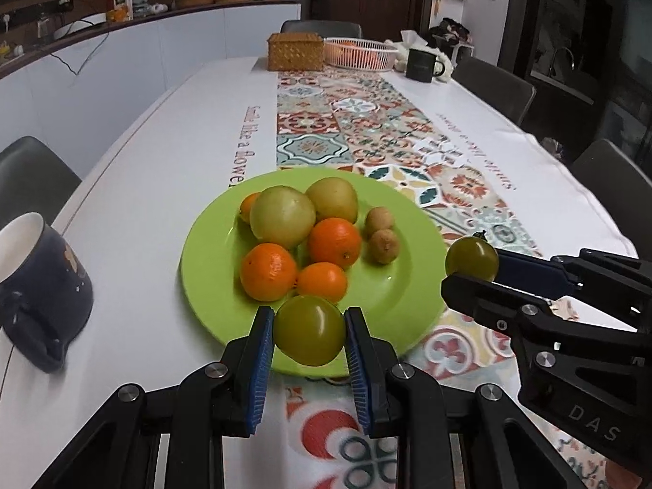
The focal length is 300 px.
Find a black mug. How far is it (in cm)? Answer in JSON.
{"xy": [423, 64], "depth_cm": 71.1}
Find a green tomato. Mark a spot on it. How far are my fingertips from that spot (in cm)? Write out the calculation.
Where the fingertips would meet: pixel (308, 317), depth ≈ 13.1 cm
Green tomato: pixel (310, 336), depth ≈ 10.3 cm
Ahead = object depth - fingertip depth = 10.3 - 13.1 = -2.8 cm
Right of the fingertips ≈ 0.1 cm
Down from the fingertips ≈ 0.0 cm
Distance = √(ahead² + right² + down²) = √((-2.8)² + 0.1² + 0.0²) = 2.8 cm
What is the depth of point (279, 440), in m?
0.148
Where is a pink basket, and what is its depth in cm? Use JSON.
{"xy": [361, 52], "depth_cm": 72.4}
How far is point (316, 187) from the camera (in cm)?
24.5
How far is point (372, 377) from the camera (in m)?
0.077
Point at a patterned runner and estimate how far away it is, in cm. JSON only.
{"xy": [361, 125], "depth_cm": 46.1}
